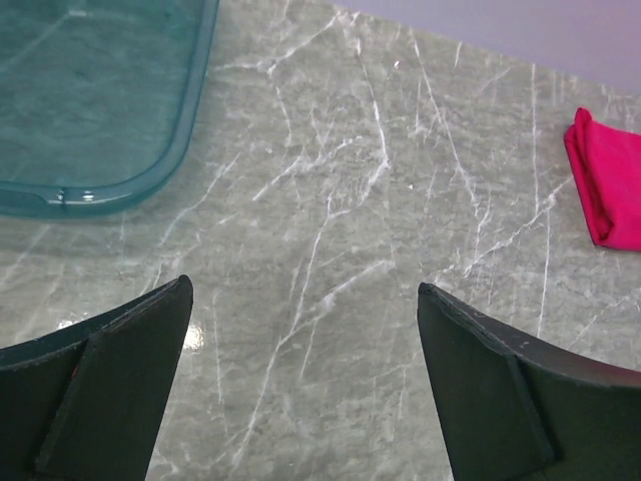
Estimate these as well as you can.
Operator: Quick one: the spot at pixel (x=404, y=185) nearer the lens than the spot at pixel (x=111, y=152)?
Robot: no
Operator: Can you estimate how far the spot at pixel (x=234, y=66) is from the spot at pixel (x=404, y=185) (millimetres)? A rough figure will do. Number only.
Robot: 250
Operator: How far do you reckon the spot at pixel (x=120, y=417) is from the spot at pixel (x=111, y=152) (millimetres)? A rough figure will do. Number only.
Robot: 350
Operator: Depth estimate for the spot at pixel (x=234, y=66), please. In millimetres, please. A rough figure will do. Number only.
Robot: 469
Operator: Which one is more in the foreground, the spot at pixel (x=216, y=168) or the spot at pixel (x=120, y=417)?
Robot: spot at pixel (x=120, y=417)
Operator: Distance of the spot at pixel (x=551, y=66) from the lens (millimetres)? A rough figure will do. Number only.
Robot: 683
Operator: Find the depth of the spot at pixel (x=363, y=58). In millimetres, please. A rough figure will do. Number only.
Robot: 542
Operator: What is the direct line distance between the spot at pixel (x=363, y=58) and the spot at pixel (x=551, y=66) (millimetres)? A rough figure will do. Number only.
Robot: 380
